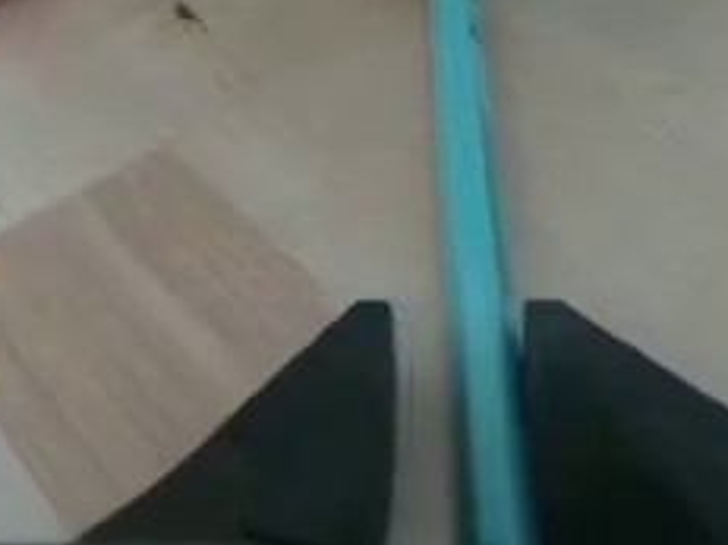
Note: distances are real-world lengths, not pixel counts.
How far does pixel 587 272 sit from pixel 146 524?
0.177 ft

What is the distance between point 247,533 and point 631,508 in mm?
30

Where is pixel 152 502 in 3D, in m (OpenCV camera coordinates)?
(-0.013, 0.014, 0.066)

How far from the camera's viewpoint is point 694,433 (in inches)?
2.99

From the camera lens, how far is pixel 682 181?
109 mm

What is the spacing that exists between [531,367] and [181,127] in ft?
0.16

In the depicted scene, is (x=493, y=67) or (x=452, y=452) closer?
(x=452, y=452)

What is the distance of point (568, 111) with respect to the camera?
116mm

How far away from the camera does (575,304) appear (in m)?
0.10

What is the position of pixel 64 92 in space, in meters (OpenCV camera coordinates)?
(-0.035, -0.021, 0.119)

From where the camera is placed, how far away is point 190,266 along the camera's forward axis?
101mm

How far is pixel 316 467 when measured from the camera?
2.77 inches

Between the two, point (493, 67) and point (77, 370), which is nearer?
point (77, 370)

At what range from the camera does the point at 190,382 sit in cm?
9.2

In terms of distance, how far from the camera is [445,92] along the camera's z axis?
0.11 m

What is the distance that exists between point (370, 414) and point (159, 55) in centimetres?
6.3

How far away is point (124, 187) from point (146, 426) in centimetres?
3.0

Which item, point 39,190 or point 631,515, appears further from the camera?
point 39,190

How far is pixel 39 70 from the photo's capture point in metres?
0.12

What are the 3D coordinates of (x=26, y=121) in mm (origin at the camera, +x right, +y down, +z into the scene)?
(-39, -17, 116)
